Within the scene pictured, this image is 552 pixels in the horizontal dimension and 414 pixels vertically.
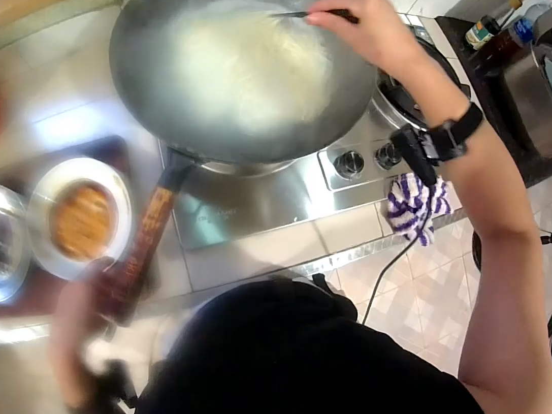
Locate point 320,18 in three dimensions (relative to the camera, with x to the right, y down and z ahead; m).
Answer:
(0.051, -0.201, 0.285)

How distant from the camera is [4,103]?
0.443 m

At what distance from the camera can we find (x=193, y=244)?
1.660 feet

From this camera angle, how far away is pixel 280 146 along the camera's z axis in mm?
353

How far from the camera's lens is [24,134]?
1.498 ft

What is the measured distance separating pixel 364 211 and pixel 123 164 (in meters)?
0.451

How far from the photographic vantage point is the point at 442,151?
0.278 meters

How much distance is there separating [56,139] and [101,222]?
21.0 centimetres

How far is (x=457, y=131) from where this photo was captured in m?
0.251

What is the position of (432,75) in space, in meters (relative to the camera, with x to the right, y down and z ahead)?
(0.148, -0.123, 0.246)

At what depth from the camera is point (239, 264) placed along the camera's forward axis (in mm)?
510

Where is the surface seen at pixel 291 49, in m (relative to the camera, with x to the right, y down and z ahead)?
(0.028, -0.258, 0.463)

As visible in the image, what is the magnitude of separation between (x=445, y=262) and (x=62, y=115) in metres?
1.776

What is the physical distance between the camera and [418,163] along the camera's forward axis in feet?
1.024

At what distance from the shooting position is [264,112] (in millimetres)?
437

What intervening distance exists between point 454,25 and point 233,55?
0.800 m
